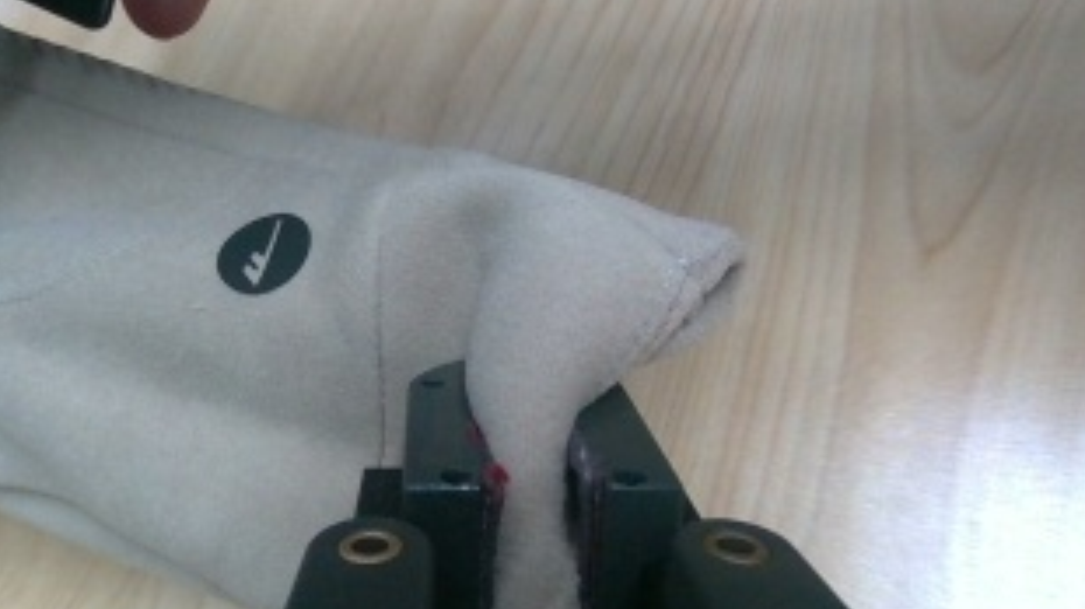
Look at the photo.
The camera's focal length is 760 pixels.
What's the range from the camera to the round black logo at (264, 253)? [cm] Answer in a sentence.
The range from the camera to the round black logo at (264, 253) is 13.6 cm.
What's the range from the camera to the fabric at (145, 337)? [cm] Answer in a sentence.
The range from the camera to the fabric at (145, 337) is 13.6 cm.
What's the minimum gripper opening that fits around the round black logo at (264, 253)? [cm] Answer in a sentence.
Measured across, the round black logo at (264, 253) comes to 1.7 cm.
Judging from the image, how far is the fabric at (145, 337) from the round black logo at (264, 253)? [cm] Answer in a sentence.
Taking depth into account, the fabric at (145, 337) and the round black logo at (264, 253) are 2.6 cm apart.
